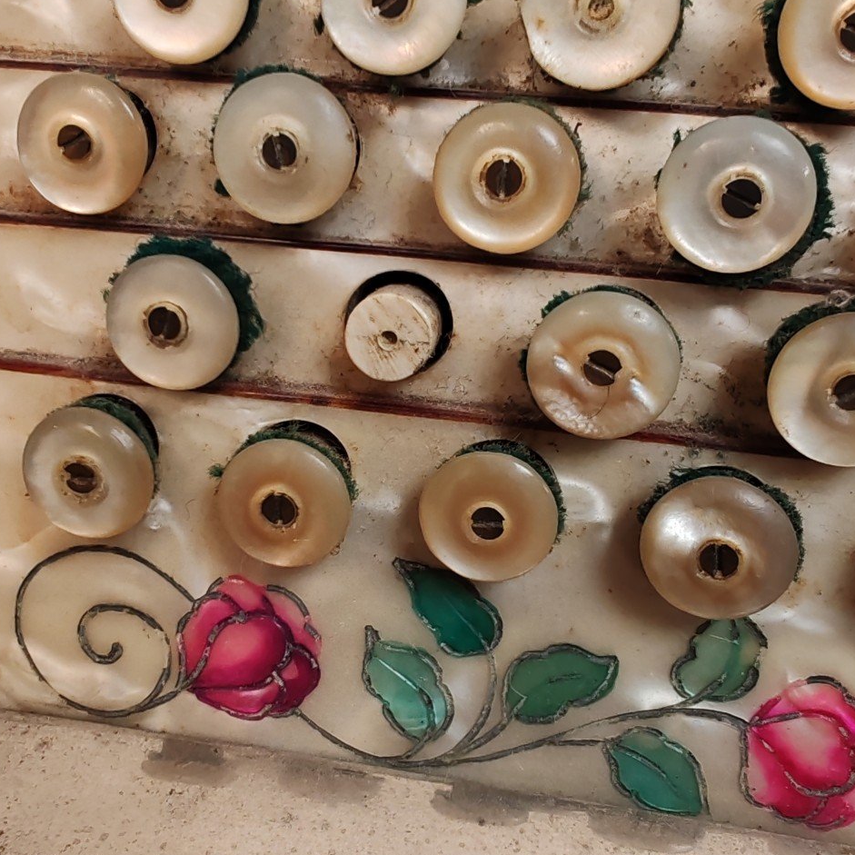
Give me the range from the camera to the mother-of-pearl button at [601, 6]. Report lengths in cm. 10.0 cm
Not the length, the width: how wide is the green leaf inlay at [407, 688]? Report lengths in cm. 0.7 cm
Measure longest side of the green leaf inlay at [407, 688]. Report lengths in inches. 0.5 in
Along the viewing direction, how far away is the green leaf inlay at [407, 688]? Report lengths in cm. 11.5 cm
